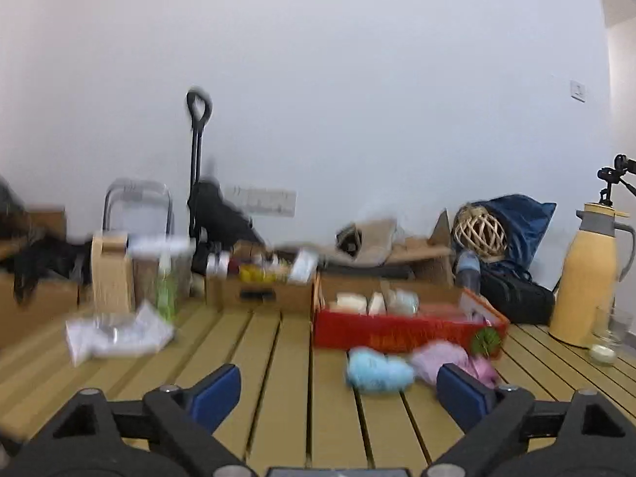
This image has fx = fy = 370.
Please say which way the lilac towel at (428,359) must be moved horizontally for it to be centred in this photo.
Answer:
Left
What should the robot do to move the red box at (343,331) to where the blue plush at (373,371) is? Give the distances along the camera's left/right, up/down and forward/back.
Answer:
Right: 0.036 m, down: 0.034 m and back: 0.113 m
